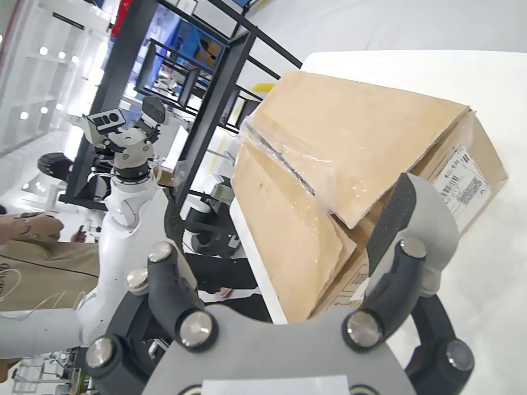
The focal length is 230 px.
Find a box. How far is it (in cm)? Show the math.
Location: (325, 151)
Edges: (246, 221), (480, 124)
Size in pixels = √((480 - 246)² + (221 - 124)²) = 253 px
Actual size ≈ 29.7 cm
Depth = focal length × actual size / size in pixels = 230 × 29.7 / 253 = 27.0 cm
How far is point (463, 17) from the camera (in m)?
0.954
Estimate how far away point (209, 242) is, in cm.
136.0
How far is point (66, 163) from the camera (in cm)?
131.9
